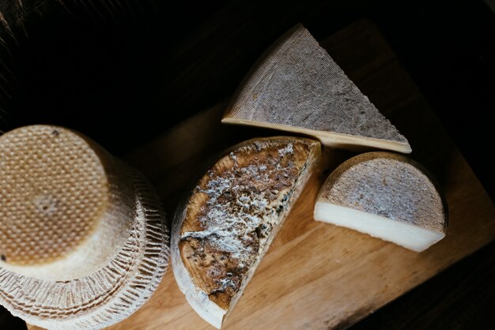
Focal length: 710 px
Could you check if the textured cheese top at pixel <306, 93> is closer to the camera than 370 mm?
No.
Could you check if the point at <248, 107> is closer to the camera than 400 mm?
No.
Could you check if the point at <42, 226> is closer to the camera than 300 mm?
No.
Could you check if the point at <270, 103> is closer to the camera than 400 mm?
No.
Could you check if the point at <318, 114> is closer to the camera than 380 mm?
No.
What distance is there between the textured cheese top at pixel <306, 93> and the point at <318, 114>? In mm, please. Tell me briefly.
About 24 mm, straight-line.
